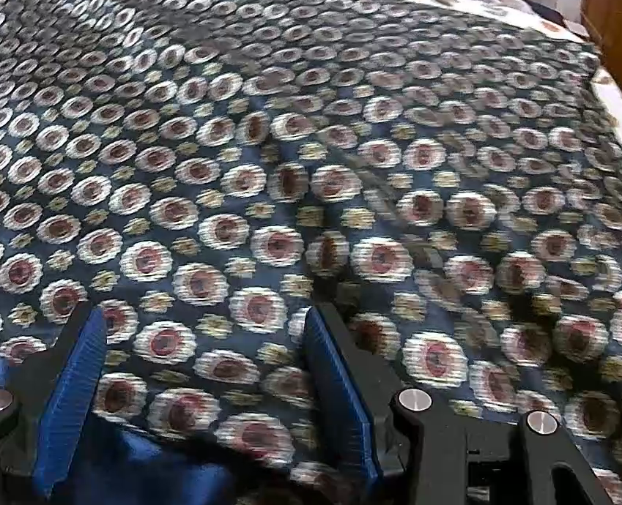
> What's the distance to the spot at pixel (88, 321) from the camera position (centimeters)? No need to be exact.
9 cm
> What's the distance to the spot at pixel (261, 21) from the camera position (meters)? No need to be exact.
0.26 m
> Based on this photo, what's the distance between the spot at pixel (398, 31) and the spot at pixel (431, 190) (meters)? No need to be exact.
0.13 m
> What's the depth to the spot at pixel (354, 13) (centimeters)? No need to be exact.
27 cm
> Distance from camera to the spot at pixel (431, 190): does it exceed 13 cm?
Yes
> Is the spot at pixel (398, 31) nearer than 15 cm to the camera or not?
No
